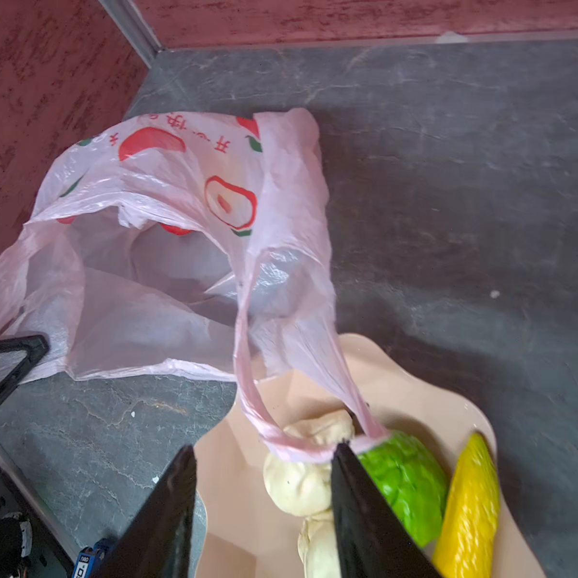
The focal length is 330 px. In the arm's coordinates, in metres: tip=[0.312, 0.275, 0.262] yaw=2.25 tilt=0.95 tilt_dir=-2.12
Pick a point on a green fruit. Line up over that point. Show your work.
Green fruit: at (400, 464)
Where the gripper would land: (365, 440)
Error right in the picture ≈ 0.030 m
Error up in the picture ≈ -0.012 m
Picture right, in the arm's axes = (cos(yaw), sin(yaw)) = (cos(2.25), sin(2.25)) = (-0.628, 0.778)
Picture up, in the arm's axes = (-sin(yaw), cos(yaw)) = (-0.778, -0.628)
Move = error right × picture right + error up × picture up = 0.030 × (-0.628, 0.778) + (-0.012) × (-0.778, -0.628) = (-0.010, 0.031) m
Target = tip + move = (0.312, 0.275) + (-0.010, 0.031) = (0.302, 0.306) m
Length of the move = √((-0.010)² + 0.031²) = 0.033 m
Lined up already (within 0.02 m)? 0.033 ≥ 0.02, so no
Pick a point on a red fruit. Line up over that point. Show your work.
Red fruit: at (150, 137)
Where the gripper would land: (365, 440)
Error right in the picture ≈ -0.141 m
Error up in the picture ≈ 0.244 m
Picture right, in the arm's axes = (cos(yaw), sin(yaw)) = (cos(2.25), sin(2.25)) = (-0.628, 0.778)
Picture up, in the arm's axes = (-sin(yaw), cos(yaw)) = (-0.778, -0.628)
Move = error right × picture right + error up × picture up = -0.141 × (-0.628, 0.778) + 0.244 × (-0.778, -0.628) = (-0.101, -0.263) m
Target = tip + move = (0.312, 0.275) + (-0.101, -0.263) = (0.211, 0.012) m
Length of the move = √((-0.101)² + (-0.263)²) = 0.282 m
Lined up already (within 0.02 m)? 0.282 ≥ 0.02, so no
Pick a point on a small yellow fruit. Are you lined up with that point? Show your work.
Small yellow fruit: at (471, 516)
Where the gripper would land: (365, 440)
Error right in the picture ≈ 0.067 m
Error up in the picture ≈ -0.039 m
Picture right, in the arm's axes = (cos(yaw), sin(yaw)) = (cos(2.25), sin(2.25)) = (-0.628, 0.778)
Picture up, in the arm's axes = (-sin(yaw), cos(yaw)) = (-0.778, -0.628)
Move = error right × picture right + error up × picture up = 0.067 × (-0.628, 0.778) + (-0.039) × (-0.778, -0.628) = (-0.012, 0.077) m
Target = tip + move = (0.312, 0.275) + (-0.012, 0.077) = (0.300, 0.352) m
Length of the move = √((-0.012)² + 0.077²) = 0.078 m
Lined up (within 0.02 m)? 0.078 ≥ 0.02, so no
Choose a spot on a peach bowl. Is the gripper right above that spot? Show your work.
Peach bowl: at (249, 546)
Where the gripper would land: (365, 440)
Error right in the picture ≈ -0.107 m
Error up in the picture ≈ -0.081 m
Picture right, in the arm's axes = (cos(yaw), sin(yaw)) = (cos(2.25), sin(2.25)) = (-0.628, 0.778)
Picture up, in the arm's axes = (-sin(yaw), cos(yaw)) = (-0.778, -0.628)
Move = error right × picture right + error up × picture up = -0.107 × (-0.628, 0.778) + (-0.081) × (-0.778, -0.628) = (0.130, -0.032) m
Target = tip + move = (0.312, 0.275) + (0.130, -0.032) = (0.442, 0.243) m
Length of the move = √(0.130² + (-0.032)²) = 0.134 m
Lined up (within 0.02 m)? 0.134 ≥ 0.02, so no
